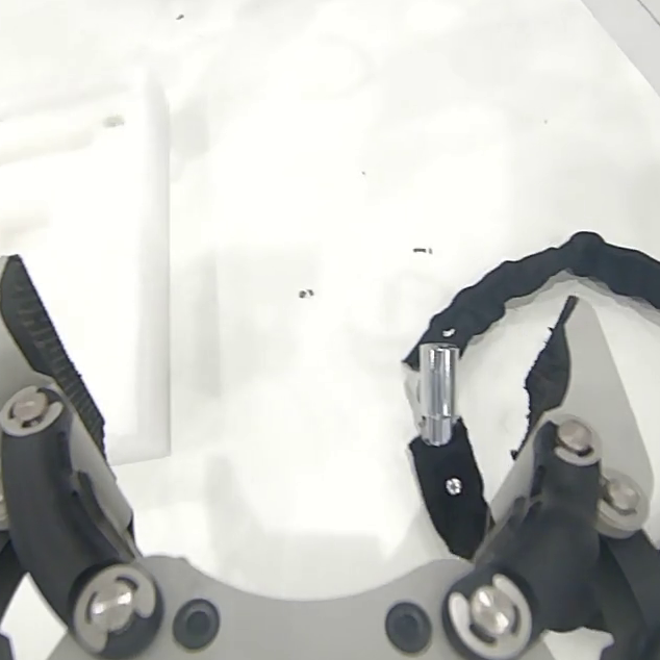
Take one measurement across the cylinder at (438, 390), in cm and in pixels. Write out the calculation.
True size ≈ 4.8 cm
Opposite edges: (438, 345), (438, 445)
Apparent size = 445 - 345 = 100 px
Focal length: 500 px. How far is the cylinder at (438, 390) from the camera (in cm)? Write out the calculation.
Depth = focal length · true size / apparent size = 500 · 4.8 / 100 = 24.0 cm
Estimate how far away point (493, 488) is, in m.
0.248
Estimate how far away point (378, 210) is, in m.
0.346
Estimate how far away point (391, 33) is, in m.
0.438
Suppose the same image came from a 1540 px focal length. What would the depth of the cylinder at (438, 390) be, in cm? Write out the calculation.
Depth = focal length · true size / apparent size = 1540 · 4.8 / 100 = 73.9 cm
